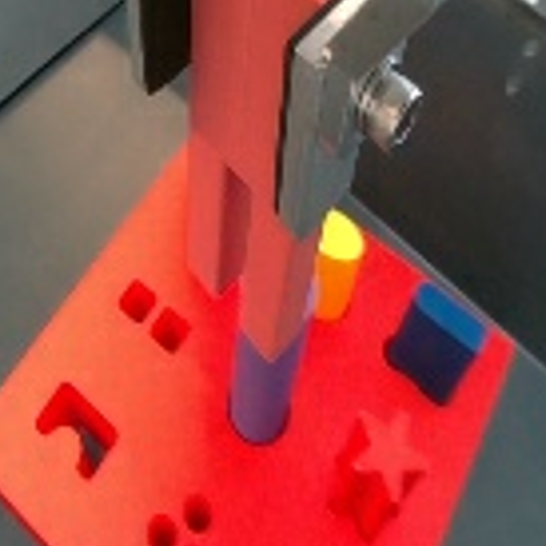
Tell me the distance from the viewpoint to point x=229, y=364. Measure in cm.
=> I'd say 36.4 cm.
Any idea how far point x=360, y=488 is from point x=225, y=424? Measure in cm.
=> Looks like 8.1 cm.
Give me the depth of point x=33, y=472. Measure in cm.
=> Its depth is about 32.5 cm.
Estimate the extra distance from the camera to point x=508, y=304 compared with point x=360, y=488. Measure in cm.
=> It's 13.4 cm deeper.
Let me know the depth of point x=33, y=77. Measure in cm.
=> Point x=33, y=77 sits about 50.0 cm away.
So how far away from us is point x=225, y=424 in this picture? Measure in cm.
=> 34.9 cm, roughly.
